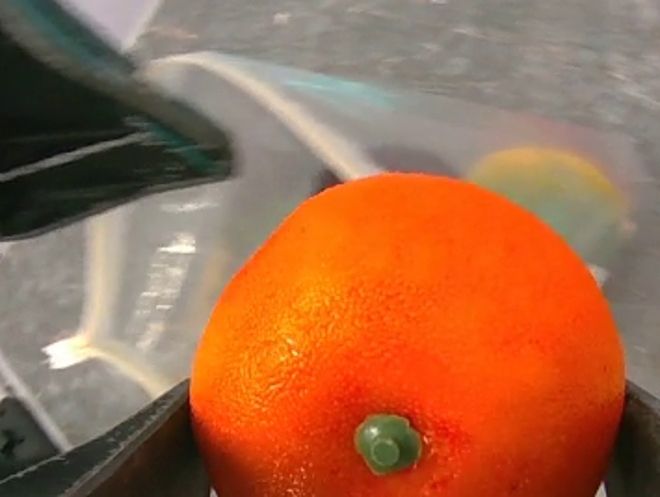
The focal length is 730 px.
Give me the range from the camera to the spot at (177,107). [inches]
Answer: 9.1 in.
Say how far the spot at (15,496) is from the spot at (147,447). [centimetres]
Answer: 2.2 cm.
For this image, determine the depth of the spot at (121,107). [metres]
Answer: 0.219 m.
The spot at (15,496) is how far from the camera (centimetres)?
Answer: 9.0 cm.
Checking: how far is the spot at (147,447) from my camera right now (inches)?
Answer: 4.3 in.
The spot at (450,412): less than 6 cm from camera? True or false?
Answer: False.
